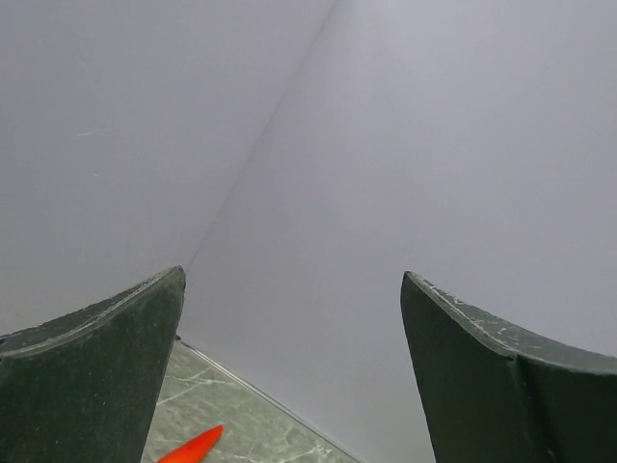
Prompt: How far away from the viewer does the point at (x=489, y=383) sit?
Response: 3.0 inches

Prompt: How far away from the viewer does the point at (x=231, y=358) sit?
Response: 35.2 inches

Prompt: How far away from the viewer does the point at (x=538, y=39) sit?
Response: 26.1 inches

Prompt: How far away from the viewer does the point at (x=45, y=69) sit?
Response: 11.9 inches

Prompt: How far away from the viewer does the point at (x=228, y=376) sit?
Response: 34.3 inches

